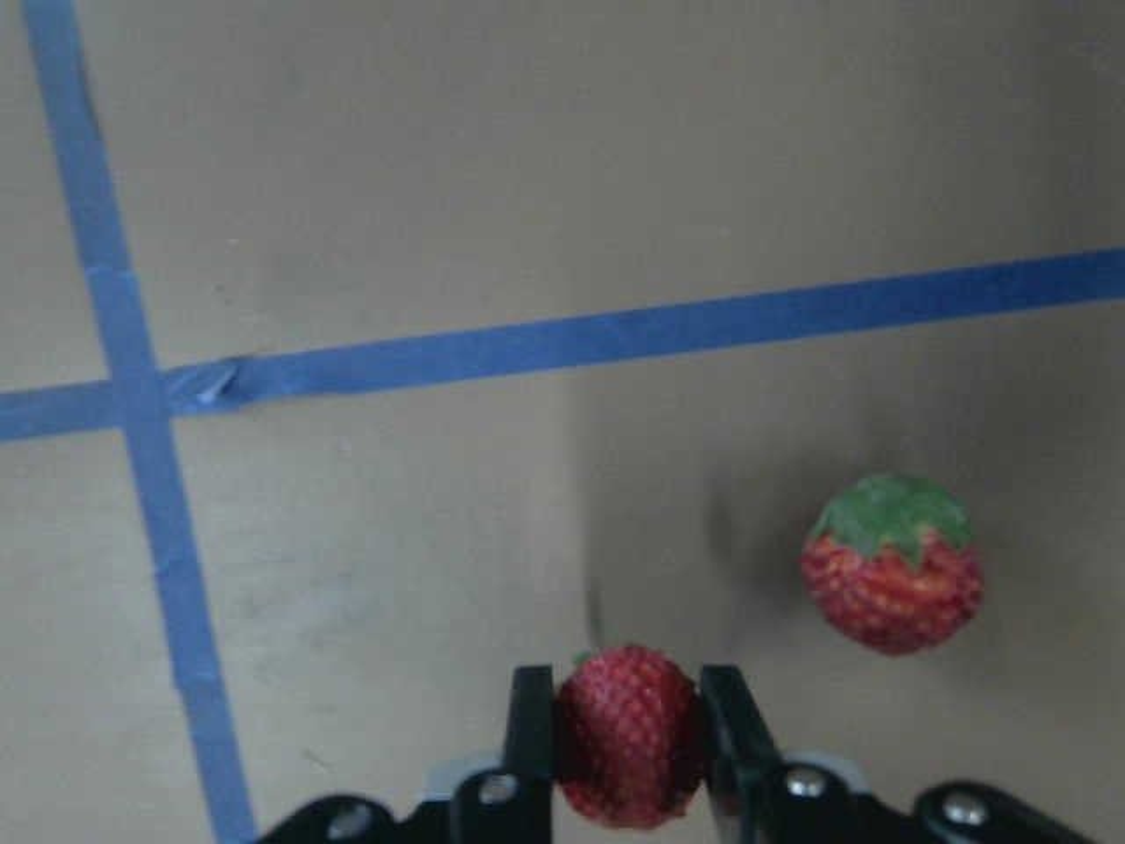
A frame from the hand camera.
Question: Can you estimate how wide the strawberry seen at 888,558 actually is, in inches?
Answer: About 1.2 in

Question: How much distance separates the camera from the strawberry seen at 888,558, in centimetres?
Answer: About 14.6 cm

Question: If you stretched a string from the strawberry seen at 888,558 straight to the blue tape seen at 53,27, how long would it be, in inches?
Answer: About 7.3 in

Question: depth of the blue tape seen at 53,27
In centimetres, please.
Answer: About 15.5 cm

